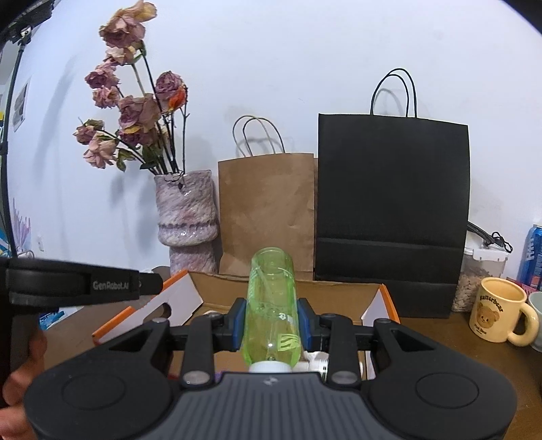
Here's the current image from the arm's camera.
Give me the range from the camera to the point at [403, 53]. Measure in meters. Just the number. 0.357
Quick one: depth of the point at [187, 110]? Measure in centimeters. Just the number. 54.6
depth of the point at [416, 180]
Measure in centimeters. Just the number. 33.6
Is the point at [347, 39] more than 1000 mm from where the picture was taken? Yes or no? No.
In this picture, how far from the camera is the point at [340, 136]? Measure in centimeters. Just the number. 36.3
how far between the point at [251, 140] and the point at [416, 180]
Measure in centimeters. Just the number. 35.3
